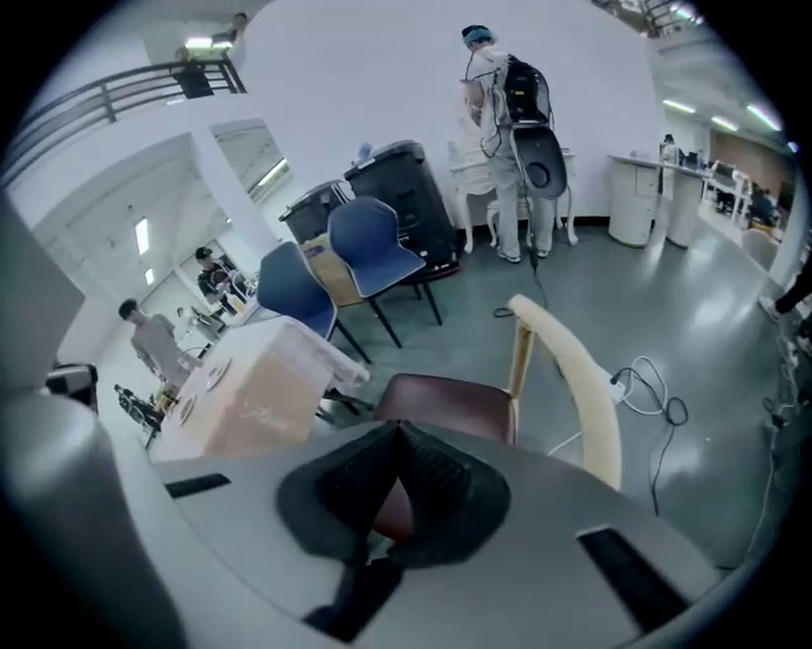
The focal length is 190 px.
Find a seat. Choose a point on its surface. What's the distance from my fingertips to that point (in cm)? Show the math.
Where the fingertips would meet: at (389, 417), depth ~ 10.7 cm
Seat: at (362, 226), depth ~ 108.9 cm
Forward = object depth - fingertip depth = 108.9 - 10.7 = 98.2 cm
Right of the fingertips ~ -23.3 cm
Down from the fingertips ~ -67.9 cm
Distance = sqrt(forward**2 + right**2 + down**2) = sqrt(98.2**2 + (-23.3)**2 + (-67.9)**2) = 121.6 cm
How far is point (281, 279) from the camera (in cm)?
84.7
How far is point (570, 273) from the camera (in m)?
1.074
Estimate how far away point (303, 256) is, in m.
0.784
